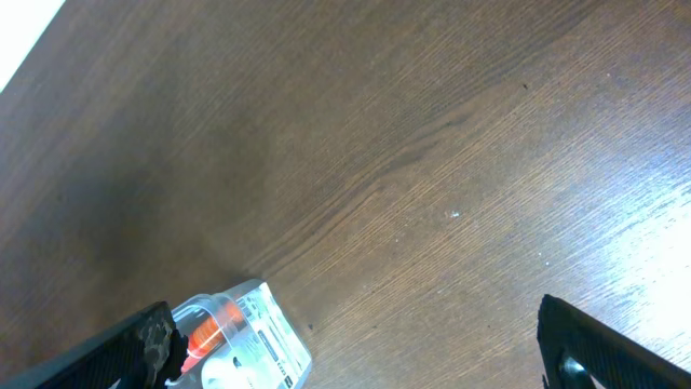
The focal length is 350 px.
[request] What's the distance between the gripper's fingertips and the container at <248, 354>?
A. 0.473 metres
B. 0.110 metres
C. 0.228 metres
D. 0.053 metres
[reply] C
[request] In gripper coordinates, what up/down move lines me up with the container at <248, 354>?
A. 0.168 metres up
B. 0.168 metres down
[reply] B
